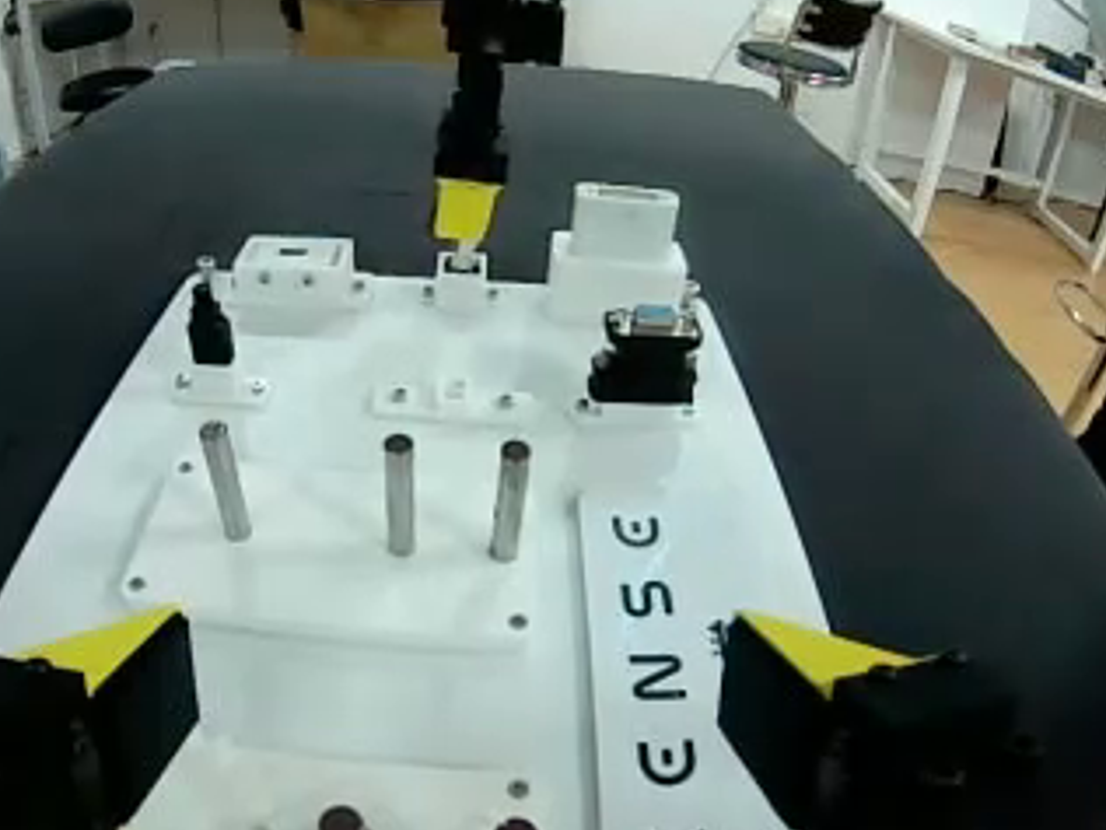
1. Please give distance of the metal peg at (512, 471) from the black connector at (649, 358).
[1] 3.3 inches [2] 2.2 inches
[1] 3.3 inches
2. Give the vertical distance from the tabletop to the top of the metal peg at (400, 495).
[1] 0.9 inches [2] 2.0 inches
[2] 2.0 inches
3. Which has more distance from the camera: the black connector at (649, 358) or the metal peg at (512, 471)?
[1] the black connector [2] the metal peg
[1] the black connector
